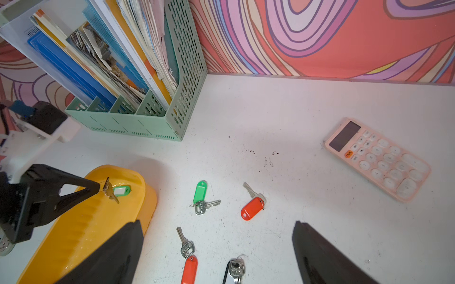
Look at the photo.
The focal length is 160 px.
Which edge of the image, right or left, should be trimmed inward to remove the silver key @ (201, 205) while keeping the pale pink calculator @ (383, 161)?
Left
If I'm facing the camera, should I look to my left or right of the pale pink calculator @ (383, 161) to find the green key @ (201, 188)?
Right
